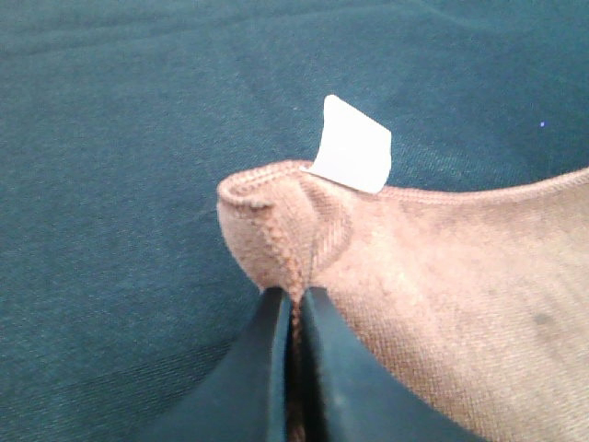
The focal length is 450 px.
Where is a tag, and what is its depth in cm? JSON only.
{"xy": [350, 146], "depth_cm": 28.0}
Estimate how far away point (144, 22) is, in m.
0.394
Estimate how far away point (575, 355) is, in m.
0.186
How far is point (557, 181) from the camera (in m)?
0.251
